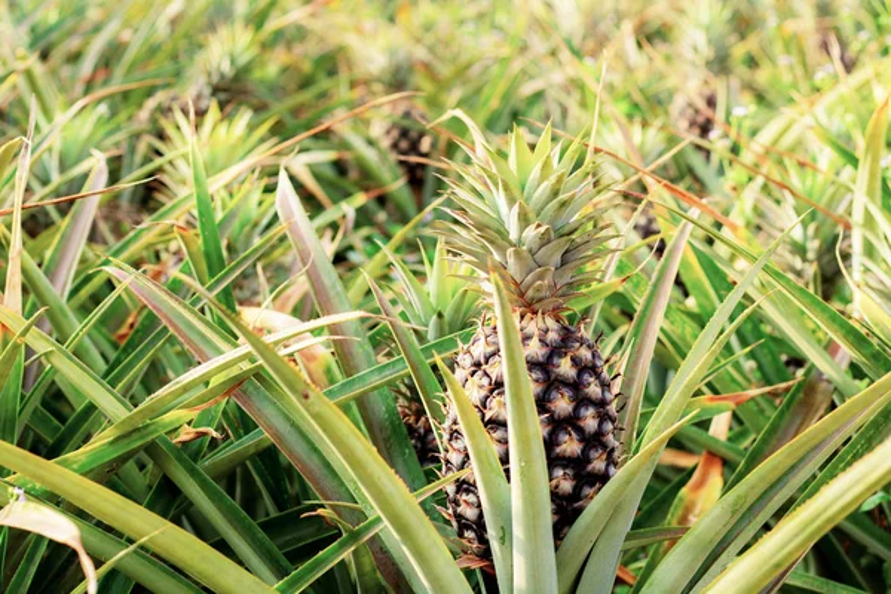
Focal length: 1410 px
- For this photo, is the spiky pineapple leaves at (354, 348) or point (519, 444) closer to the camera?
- point (519, 444)
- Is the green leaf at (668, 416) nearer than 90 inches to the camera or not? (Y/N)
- Y
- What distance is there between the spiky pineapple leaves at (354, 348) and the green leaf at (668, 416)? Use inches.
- 11.4 inches
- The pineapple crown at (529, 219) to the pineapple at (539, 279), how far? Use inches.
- 1.8 inches
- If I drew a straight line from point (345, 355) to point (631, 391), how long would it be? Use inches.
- 9.4 inches
